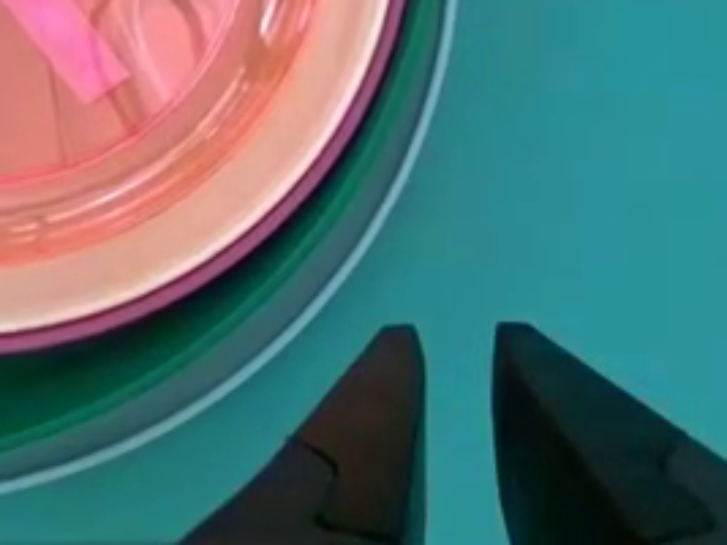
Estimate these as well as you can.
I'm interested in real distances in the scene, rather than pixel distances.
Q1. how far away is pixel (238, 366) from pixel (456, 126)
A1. 8.5 centimetres

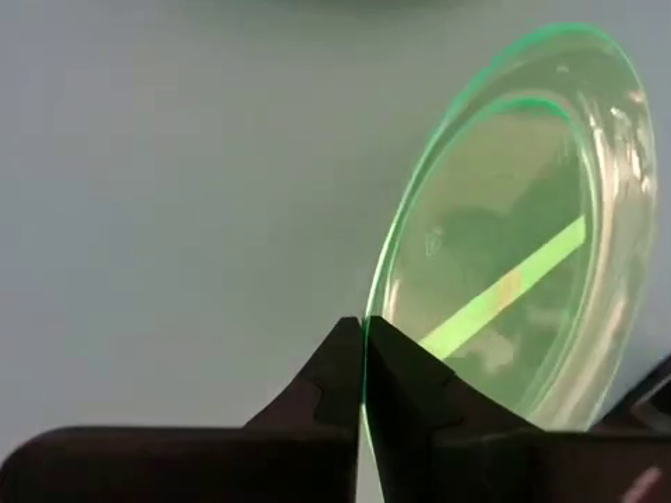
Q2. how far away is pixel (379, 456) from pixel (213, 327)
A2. 7.8 centimetres

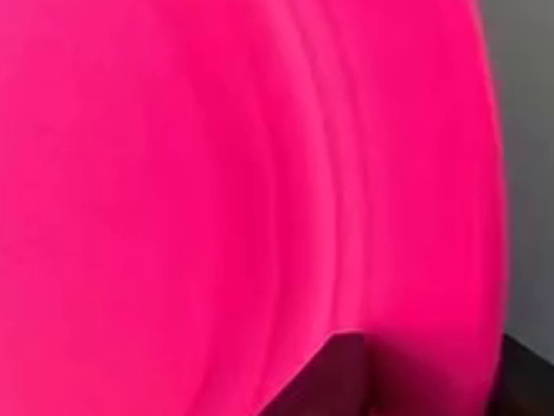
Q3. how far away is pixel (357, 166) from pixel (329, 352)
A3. 2.4 centimetres

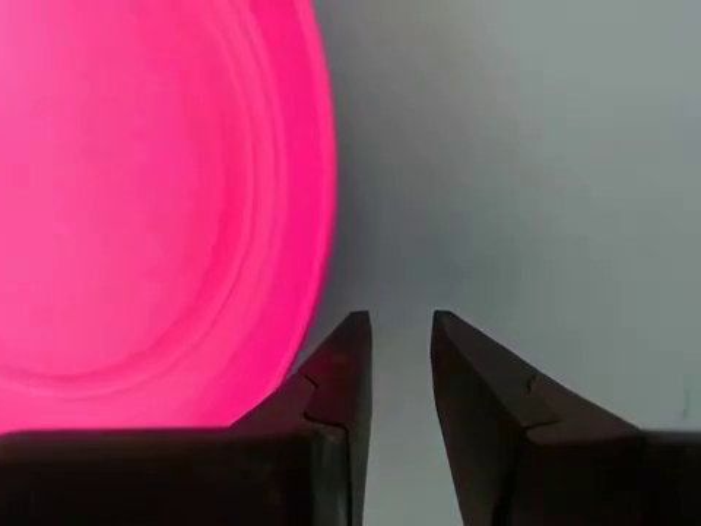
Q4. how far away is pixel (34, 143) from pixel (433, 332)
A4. 11.9 centimetres

